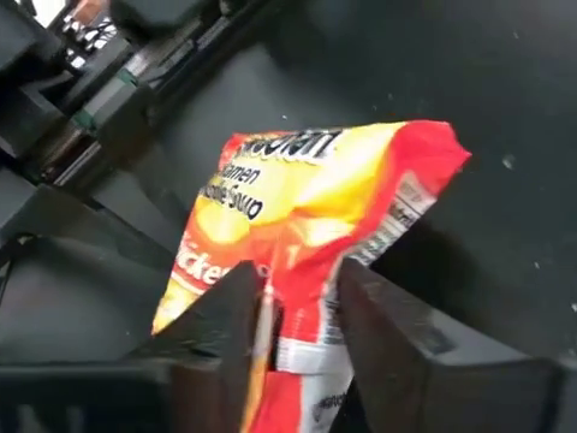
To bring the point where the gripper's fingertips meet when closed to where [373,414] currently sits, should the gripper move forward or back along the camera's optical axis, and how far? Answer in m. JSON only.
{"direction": "back", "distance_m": 0.027}

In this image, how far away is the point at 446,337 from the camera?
0.217 ft

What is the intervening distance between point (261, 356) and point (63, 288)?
0.867 feet

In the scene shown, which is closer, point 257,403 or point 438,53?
point 257,403

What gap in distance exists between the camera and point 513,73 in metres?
0.147

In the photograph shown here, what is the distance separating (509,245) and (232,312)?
0.295 ft

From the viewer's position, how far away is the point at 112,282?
25.2 cm

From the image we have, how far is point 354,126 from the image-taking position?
0.605 ft

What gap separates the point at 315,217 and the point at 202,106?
22.0 cm

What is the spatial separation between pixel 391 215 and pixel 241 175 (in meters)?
0.056

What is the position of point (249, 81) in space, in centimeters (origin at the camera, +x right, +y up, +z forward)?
(-2.7, 9.3, 26.7)

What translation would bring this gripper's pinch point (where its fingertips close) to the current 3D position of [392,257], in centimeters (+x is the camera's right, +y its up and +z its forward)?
(3.2, 0.3, 3.2)

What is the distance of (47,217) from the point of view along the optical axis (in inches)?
5.17

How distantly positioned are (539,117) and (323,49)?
0.432 ft

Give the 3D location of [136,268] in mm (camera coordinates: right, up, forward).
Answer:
(-96, -33, 242)

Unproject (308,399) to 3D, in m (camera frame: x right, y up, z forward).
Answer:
(0.005, -0.045, 0.097)

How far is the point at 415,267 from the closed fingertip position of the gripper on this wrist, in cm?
4.5

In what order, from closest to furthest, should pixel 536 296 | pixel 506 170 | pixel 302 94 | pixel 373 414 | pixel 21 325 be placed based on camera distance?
pixel 373 414
pixel 536 296
pixel 506 170
pixel 302 94
pixel 21 325

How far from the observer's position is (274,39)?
27.3cm

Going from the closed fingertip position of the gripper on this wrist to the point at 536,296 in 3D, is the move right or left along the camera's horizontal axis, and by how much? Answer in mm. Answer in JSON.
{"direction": "right", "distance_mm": 63}

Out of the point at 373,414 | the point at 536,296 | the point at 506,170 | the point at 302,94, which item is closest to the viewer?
the point at 373,414

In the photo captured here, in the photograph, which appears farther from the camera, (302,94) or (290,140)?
(302,94)

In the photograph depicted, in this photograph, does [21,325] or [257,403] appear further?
[21,325]

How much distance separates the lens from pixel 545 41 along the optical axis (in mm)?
145

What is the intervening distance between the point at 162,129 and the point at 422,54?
0.215m

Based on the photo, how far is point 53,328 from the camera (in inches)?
10.66

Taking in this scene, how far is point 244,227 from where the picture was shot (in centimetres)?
11.9
